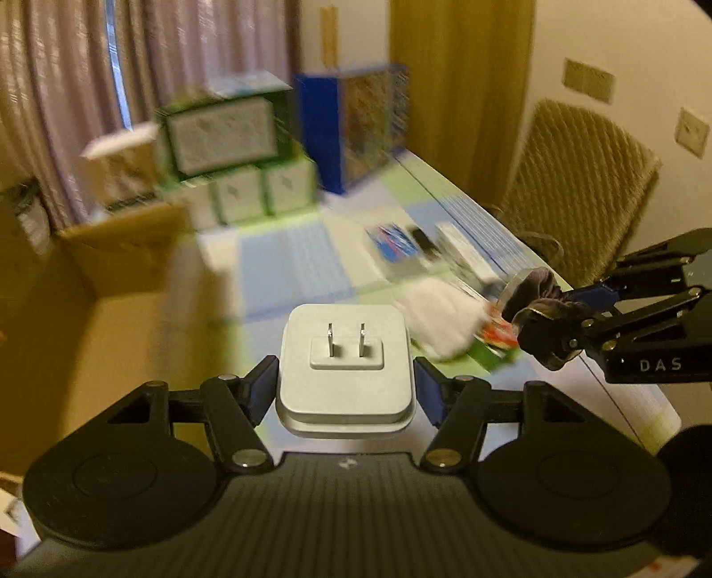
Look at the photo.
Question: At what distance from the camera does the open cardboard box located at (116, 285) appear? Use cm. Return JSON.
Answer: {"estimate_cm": 39.4}

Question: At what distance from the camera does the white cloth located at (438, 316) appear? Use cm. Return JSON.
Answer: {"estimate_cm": 34.1}

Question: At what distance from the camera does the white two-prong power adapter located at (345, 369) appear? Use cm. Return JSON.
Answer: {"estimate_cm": 13.1}

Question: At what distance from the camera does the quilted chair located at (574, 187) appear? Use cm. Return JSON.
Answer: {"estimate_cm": 73.3}

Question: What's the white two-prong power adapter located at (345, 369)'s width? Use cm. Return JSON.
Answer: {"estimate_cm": 5.4}

